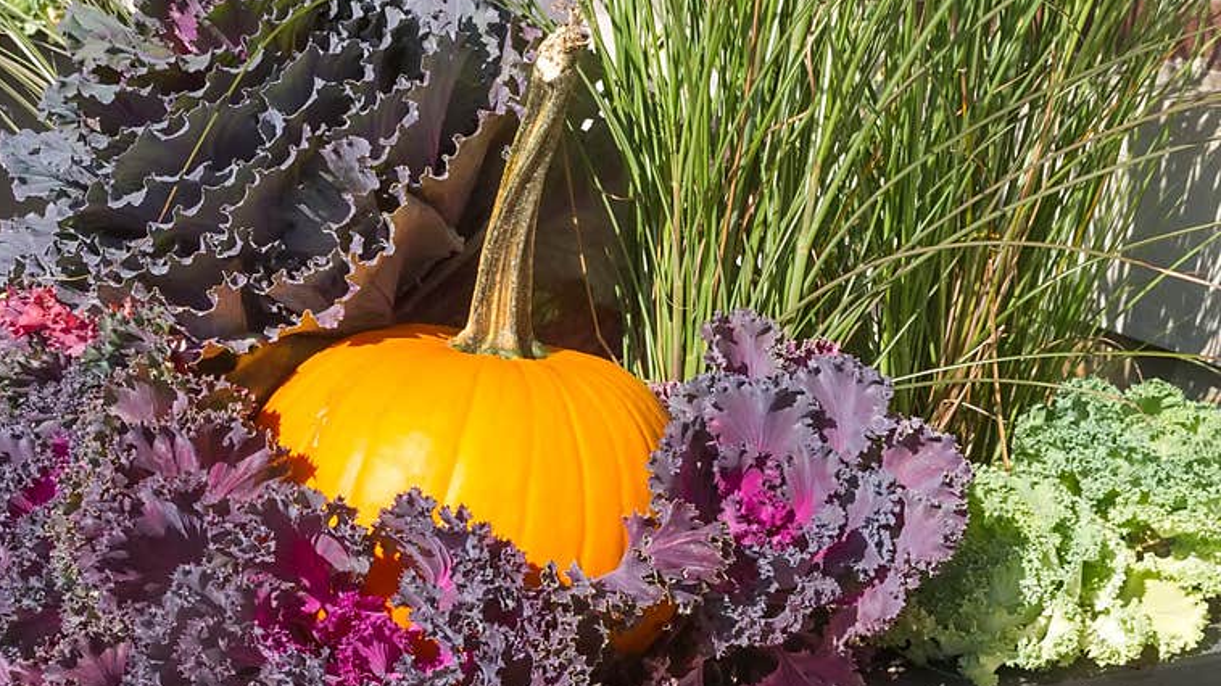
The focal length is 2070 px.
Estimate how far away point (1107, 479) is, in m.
1.456
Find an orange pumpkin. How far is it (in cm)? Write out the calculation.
Pixel: (484, 393)
Endpoints: (469, 509), (556, 31)
Size in the image = sqrt((556 - 469)**2 + (509 - 31)**2) = 486 px
Actual size ~ 29.3 cm
Distance from the camera = focal length * actual size / size in the image = 2070 * 29.3 / 486 = 124.8 cm
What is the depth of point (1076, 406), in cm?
152.0
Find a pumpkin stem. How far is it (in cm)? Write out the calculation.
Pixel: (521, 205)
Endpoints: (488, 353), (572, 8)
Size in the image = sqrt((572 - 488)**2 + (353 - 8)**2) = 355 px
Actual size ~ 21.6 cm
Distance from the camera = focal length * actual size / size in the image = 2070 * 21.6 / 355 = 125.9 cm
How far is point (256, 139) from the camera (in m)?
1.306
